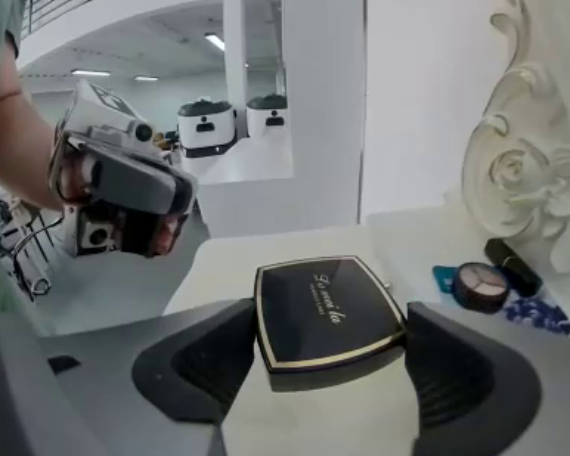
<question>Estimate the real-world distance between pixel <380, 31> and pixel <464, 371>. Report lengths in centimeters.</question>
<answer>approximately 72.6cm</answer>
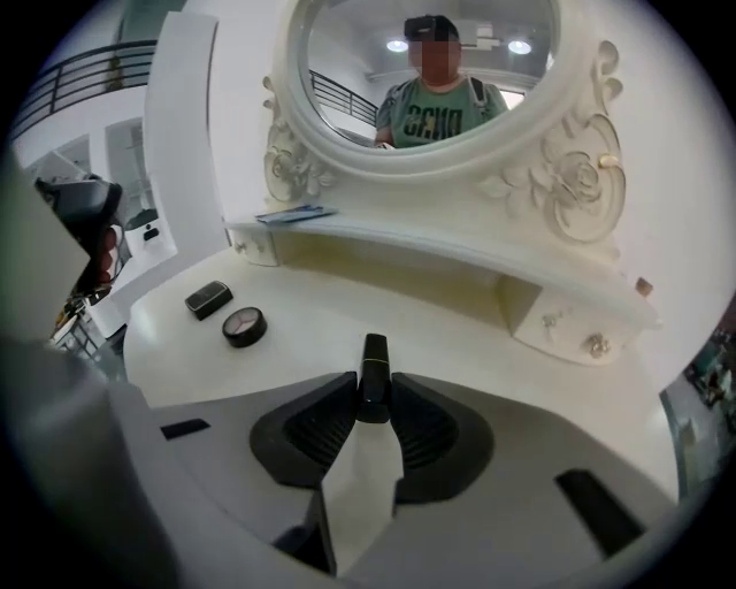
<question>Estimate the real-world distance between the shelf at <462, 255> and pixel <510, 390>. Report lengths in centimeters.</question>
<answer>approximately 13.1cm</answer>
